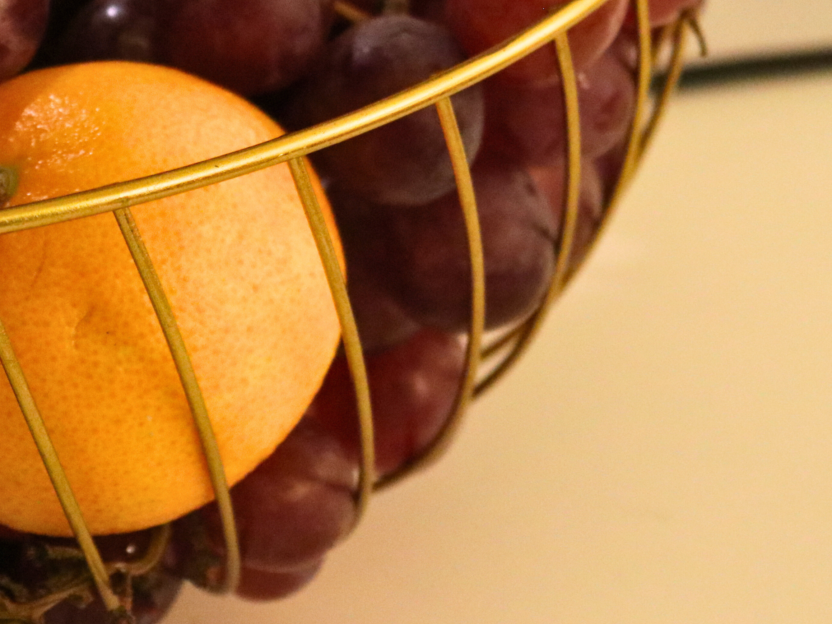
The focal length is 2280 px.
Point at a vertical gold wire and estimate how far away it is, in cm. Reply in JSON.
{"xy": [476, 298], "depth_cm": 33.2}
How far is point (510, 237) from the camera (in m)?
0.34
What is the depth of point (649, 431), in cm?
41.7
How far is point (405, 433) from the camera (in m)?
0.36
